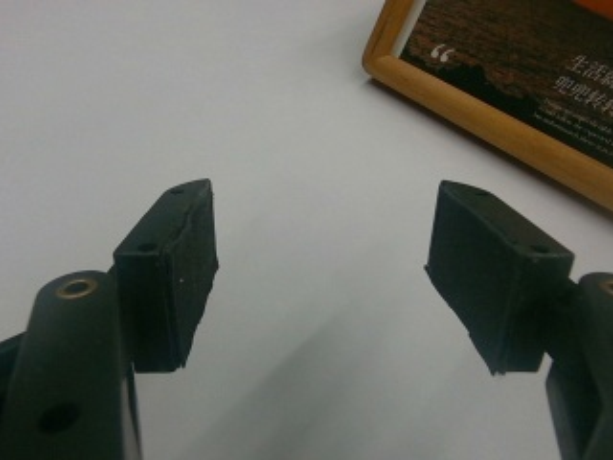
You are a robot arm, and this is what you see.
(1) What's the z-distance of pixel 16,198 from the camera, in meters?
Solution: 0.18 m
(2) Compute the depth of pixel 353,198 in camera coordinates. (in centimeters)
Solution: 20 cm
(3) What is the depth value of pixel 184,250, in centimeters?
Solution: 8 cm
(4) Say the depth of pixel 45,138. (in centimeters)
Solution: 21 cm
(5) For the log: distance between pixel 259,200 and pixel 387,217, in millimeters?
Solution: 59 mm
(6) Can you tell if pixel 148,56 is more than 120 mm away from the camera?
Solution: yes
